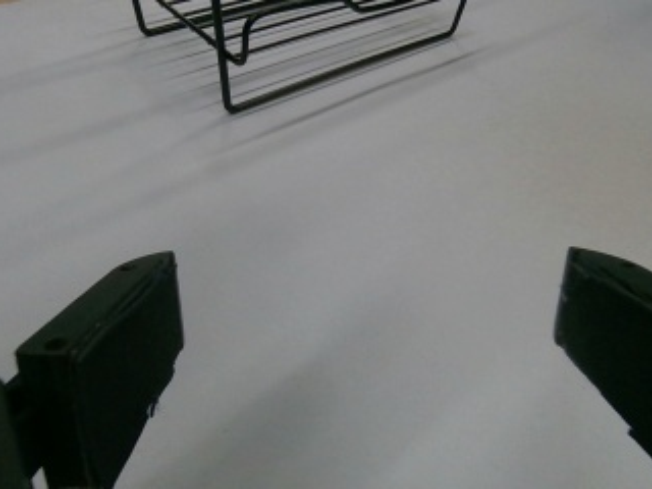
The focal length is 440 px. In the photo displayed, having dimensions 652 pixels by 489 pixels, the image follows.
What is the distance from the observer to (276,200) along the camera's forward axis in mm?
208

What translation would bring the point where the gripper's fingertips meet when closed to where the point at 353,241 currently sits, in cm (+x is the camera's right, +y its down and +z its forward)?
(0.3, -0.9, 8.2)

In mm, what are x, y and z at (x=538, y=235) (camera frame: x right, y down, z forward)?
(100, -4, 209)

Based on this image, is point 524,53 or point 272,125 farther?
point 524,53

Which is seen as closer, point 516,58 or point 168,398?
point 168,398

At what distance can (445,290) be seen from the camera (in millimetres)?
183

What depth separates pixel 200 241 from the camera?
0.617 ft

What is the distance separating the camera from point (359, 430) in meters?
0.14

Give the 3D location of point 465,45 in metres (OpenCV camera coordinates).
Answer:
(0.104, -0.149, 0.330)

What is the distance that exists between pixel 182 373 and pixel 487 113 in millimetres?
230

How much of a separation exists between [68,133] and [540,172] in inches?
9.85

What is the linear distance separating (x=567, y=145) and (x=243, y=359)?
0.22 metres

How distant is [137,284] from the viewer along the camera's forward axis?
79 millimetres

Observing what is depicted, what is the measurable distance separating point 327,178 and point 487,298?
0.09 metres

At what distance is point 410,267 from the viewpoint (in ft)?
0.62

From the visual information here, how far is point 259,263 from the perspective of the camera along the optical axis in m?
0.18

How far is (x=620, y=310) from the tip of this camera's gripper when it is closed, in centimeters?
5.6

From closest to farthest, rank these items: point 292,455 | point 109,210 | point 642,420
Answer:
1. point 642,420
2. point 292,455
3. point 109,210

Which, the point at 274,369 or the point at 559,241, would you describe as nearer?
the point at 274,369

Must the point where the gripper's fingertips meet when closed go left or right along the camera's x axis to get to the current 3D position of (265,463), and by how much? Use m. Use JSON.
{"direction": "left", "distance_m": 0.027}

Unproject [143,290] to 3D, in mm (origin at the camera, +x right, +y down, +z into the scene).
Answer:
(-33, 8, 79)

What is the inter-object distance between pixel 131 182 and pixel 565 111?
10.32 inches

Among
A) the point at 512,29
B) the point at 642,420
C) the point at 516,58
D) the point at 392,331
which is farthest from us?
the point at 512,29

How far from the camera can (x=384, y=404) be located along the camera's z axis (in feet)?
0.49

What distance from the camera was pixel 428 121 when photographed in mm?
261

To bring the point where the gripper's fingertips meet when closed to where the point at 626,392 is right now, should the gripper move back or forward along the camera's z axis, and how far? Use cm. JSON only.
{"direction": "back", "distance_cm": 3.5}

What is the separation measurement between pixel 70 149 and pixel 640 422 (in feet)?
0.80
